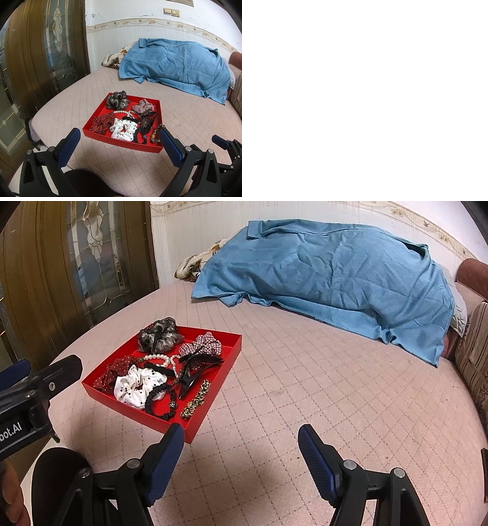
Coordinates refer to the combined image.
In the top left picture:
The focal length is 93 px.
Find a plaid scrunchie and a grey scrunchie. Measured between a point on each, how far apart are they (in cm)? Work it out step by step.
Plaid scrunchie: pixel (142, 106), depth ≈ 35.4 cm
Grey scrunchie: pixel (117, 100), depth ≈ 36.7 cm
Gap in the image plane ≈ 10.1 cm
Depth gap = 36.7 - 35.4 = 1.3 cm
Distance = √(gap in the image plane² + depth gap²) = √(10.1² + 1.3²) = 10.2 cm
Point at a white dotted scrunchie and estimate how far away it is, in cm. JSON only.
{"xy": [123, 131], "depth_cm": 27.6}
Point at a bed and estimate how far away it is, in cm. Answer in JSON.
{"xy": [189, 115], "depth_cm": 34.4}
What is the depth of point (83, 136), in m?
0.27
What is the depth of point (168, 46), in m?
0.66
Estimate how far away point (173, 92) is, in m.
0.51
